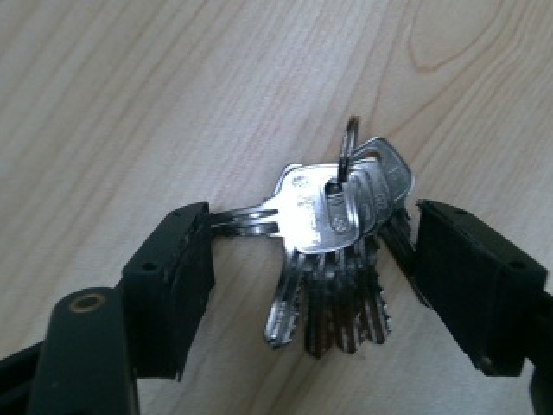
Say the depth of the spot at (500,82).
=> The camera is 11.3 centimeters from the spot at (500,82).
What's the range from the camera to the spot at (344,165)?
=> Close to 10.8 centimeters.
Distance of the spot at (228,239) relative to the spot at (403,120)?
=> Close to 6.3 centimeters.
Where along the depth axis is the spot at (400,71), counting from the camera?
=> Looks like 11.3 centimeters.
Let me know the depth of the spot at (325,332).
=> 10.5 centimeters.
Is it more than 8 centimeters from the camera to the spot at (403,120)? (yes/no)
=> Yes
